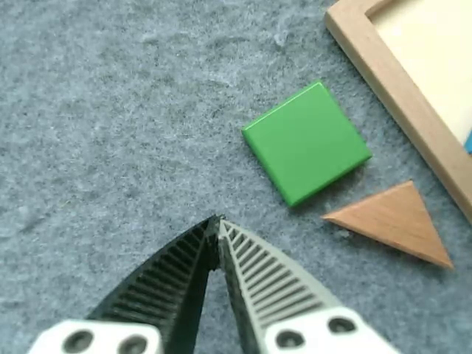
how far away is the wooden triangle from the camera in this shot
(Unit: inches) Roughly 4.6 inches
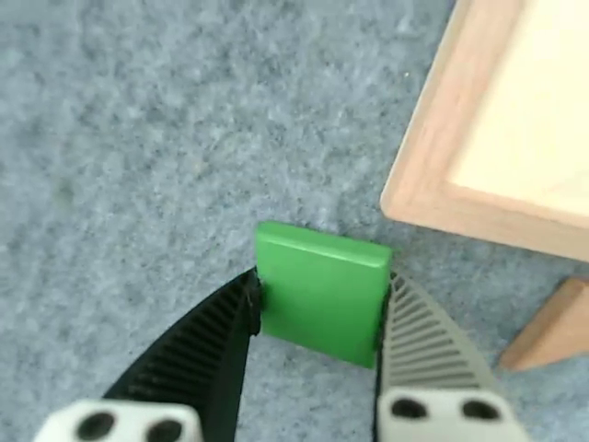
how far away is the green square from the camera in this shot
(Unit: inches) Roughly 4.3 inches
